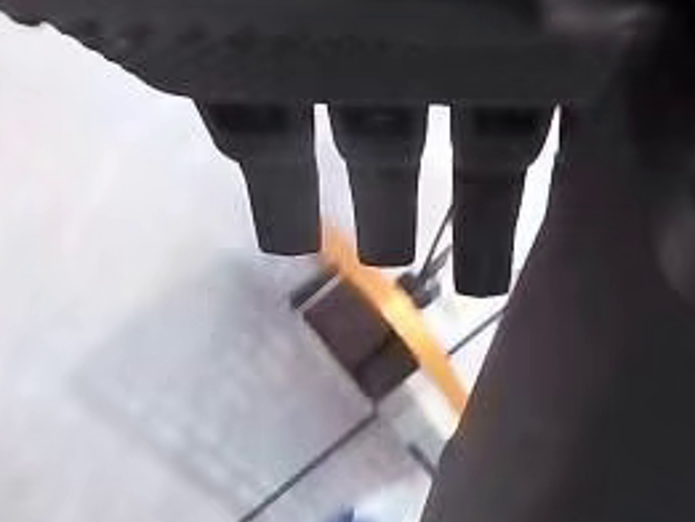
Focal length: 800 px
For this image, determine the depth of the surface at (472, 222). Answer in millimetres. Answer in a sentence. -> In this image, the depth of the surface at (472, 222) is roughly 141 millimetres.
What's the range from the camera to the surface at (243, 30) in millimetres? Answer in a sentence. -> In camera coordinates, the surface at (243, 30) has a depth of 69 millimetres.
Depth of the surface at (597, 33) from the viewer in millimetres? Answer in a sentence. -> The surface at (597, 33) lies at roughly 66 millimetres from the camera.
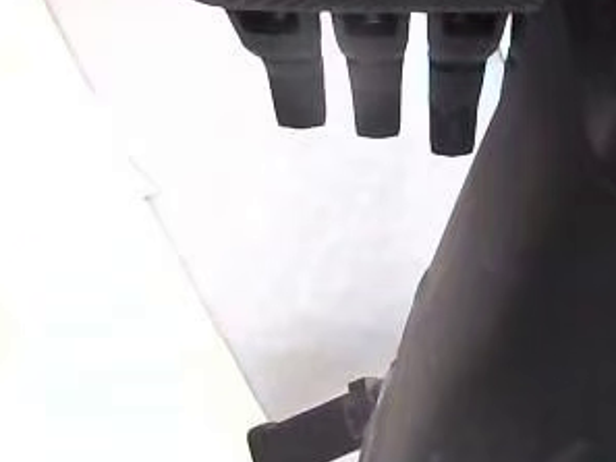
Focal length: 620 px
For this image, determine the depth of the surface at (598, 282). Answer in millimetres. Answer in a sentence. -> In this image, the depth of the surface at (598, 282) is roughly 56 millimetres.
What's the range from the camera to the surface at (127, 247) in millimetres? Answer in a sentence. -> In camera coordinates, the surface at (127, 247) has a depth of 556 millimetres.
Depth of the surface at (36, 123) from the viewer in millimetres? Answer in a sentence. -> The surface at (36, 123) lies at roughly 494 millimetres from the camera.
